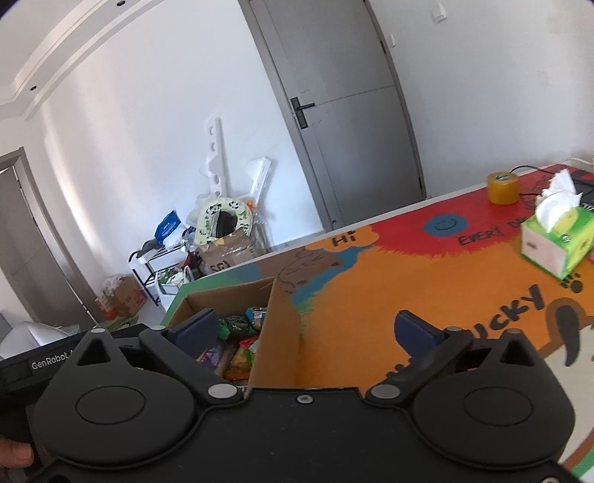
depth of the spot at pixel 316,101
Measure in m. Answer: Approximately 1.713 metres.
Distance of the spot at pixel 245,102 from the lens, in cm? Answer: Approximately 168.9 centimetres.
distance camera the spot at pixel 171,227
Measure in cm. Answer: Approximately 197.6 centimetres.
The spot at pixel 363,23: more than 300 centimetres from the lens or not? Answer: No.
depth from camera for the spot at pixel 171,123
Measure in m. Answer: Approximately 1.712 metres.
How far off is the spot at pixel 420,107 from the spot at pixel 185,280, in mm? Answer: Approximately 1922 millimetres.
